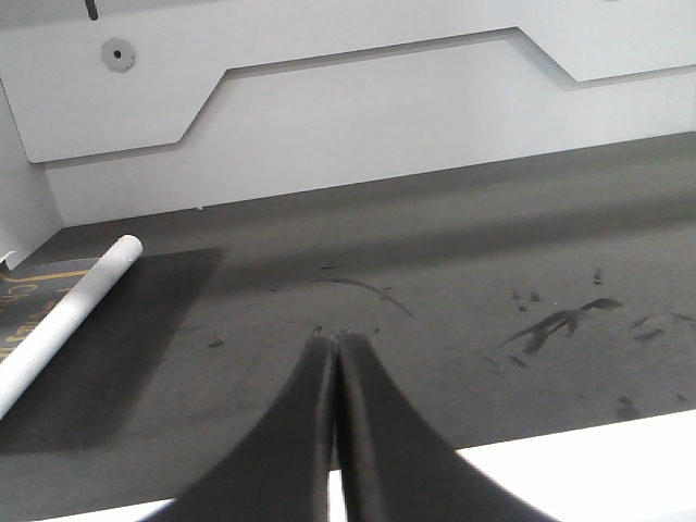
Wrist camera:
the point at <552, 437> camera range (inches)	13.2
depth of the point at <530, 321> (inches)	19.6
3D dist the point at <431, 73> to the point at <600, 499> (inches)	31.5
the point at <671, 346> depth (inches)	17.2
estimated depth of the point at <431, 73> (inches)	38.0
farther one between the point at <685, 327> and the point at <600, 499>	point at <685, 327>
